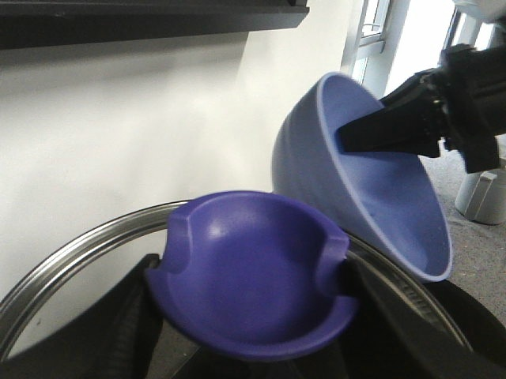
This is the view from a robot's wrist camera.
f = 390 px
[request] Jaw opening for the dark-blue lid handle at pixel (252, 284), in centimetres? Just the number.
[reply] 5.6
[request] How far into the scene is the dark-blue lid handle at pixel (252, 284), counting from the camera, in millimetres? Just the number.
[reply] 114
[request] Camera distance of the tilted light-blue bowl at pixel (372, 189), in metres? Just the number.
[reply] 0.311
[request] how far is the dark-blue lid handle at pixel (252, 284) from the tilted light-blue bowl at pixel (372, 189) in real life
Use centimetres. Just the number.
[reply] 22.0
